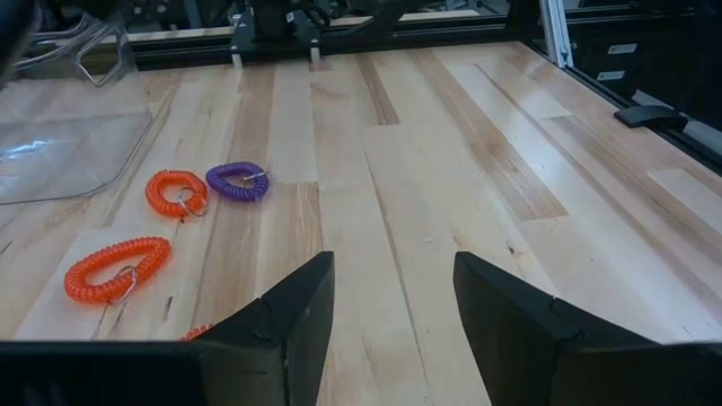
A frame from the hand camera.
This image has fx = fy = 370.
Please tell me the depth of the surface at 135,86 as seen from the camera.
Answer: Depth: 357 mm.
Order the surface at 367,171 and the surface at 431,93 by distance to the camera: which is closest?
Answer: It looks like the surface at 367,171 is nearer.
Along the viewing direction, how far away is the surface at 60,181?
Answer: 303 mm, roughly.
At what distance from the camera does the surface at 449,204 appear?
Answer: About 275 mm from the camera.
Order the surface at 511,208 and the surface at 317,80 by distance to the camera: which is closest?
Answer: The surface at 511,208 is nearer.
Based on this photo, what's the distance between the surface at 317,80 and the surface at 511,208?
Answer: Around 298 mm, point to point.
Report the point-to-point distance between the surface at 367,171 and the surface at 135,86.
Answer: Around 249 mm, point to point.
